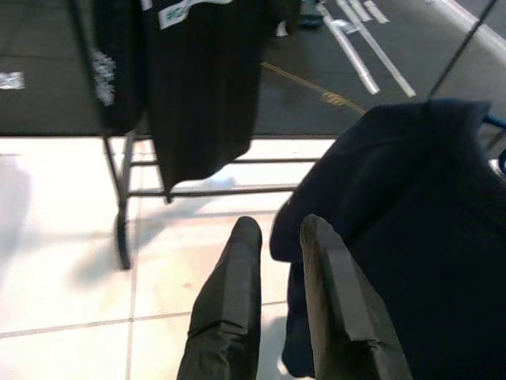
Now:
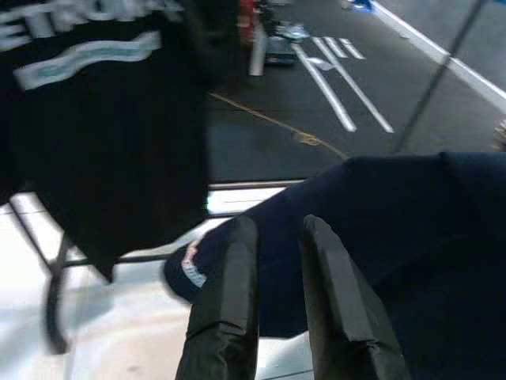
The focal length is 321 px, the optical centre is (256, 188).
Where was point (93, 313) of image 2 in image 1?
[151, 240]
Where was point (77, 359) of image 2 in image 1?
[139, 275]
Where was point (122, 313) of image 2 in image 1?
[176, 242]
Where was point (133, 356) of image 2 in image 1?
[188, 277]
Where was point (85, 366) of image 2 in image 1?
[149, 282]
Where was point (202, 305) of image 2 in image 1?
on the gripper
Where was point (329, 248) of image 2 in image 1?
on the gripper
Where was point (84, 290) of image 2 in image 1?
[141, 222]
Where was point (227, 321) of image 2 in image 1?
on the gripper
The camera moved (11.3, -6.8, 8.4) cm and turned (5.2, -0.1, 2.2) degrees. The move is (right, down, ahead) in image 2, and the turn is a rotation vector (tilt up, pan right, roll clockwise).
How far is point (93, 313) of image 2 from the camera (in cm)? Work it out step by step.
Same point in image 1: (151, 240)
Lens distortion: small
Without the rotation = (151, 240) rotated by (-5.2, 0.1, -2.2) degrees = (152, 274)
Disparity in x = 152 - 93 = 59 px
Pixels from centre = 152 - 256 = -104 px
Depth = (focal length * move right - pixels from centre * move ahead) / disparity = (321 * 11.3 - (-104) * 8.4) / 59 = (3627.3 - (-873.6)) / 59 = 4500.9 / 59 = 76.3 cm
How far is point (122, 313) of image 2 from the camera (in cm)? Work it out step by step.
Same point in image 1: (176, 242)
Lens distortion: small
Without the rotation = (176, 242) rotated by (-5.2, 0.1, -2.2) degrees = (178, 276)
Disparity in x = 178 - 122 = 56 px
Pixels from centre = 178 - 256 = -78 px
Depth = (focal length * move right - pixels from centre * move ahead) / disparity = (321 * 11.3 - (-78) * 8.4) / 56 = (3627.3 - (-655.2)) / 56 = 4282.5 / 56 = 76.5 cm
